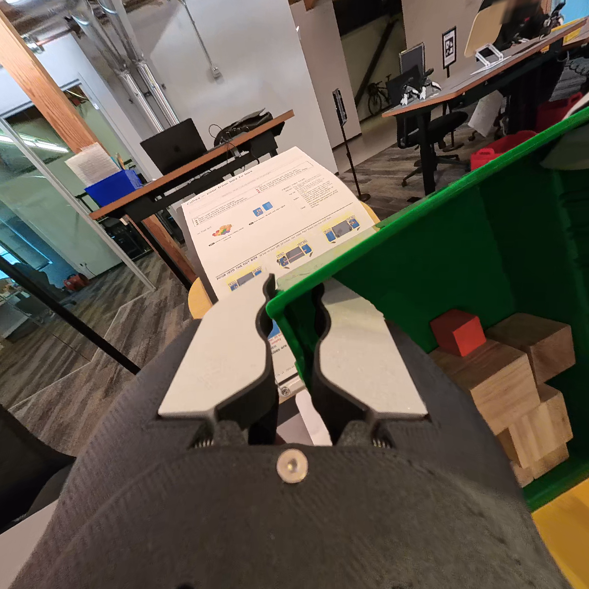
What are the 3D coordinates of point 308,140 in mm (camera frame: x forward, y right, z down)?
(4281, 242, -2660)

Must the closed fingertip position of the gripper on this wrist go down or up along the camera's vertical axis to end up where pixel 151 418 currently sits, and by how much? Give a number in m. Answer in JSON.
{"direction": "down", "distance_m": 0.041}

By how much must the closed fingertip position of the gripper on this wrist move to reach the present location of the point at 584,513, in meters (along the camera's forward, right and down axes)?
(0.129, 0.319, 0.251)

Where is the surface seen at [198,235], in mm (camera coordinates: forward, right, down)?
(447, -174, -106)

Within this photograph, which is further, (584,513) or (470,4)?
(470,4)

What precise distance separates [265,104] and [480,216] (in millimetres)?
4695

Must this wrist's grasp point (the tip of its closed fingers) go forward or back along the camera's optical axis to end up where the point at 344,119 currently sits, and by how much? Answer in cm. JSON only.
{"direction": "forward", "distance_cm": 262.8}

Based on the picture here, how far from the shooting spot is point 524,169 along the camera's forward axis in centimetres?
16.9

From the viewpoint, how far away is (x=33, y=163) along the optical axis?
2.832 m

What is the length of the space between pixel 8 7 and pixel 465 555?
3.253m

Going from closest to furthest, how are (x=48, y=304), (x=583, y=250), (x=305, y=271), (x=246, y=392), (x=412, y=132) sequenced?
1. (x=246, y=392)
2. (x=305, y=271)
3. (x=583, y=250)
4. (x=48, y=304)
5. (x=412, y=132)

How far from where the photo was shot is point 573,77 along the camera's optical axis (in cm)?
310.1

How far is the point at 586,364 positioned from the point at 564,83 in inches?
203.27

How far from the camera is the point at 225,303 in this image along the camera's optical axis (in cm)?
10.1

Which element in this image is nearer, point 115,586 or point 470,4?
point 115,586

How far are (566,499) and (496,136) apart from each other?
401.3 centimetres

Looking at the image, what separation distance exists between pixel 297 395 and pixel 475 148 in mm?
3911

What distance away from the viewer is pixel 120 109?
2.875 metres

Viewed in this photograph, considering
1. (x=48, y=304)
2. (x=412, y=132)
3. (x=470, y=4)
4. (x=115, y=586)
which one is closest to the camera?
(x=115, y=586)

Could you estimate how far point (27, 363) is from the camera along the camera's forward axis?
142.20 inches

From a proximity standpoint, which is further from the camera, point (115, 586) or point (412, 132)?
point (412, 132)

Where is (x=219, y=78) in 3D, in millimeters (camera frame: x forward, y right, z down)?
(3536, -1078, -3097)

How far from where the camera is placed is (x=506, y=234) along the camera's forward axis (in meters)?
0.196

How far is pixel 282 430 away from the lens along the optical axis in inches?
19.35

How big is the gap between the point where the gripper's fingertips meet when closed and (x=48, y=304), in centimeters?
179.1

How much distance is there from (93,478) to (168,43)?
15.971 feet

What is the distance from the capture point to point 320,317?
0.332 feet
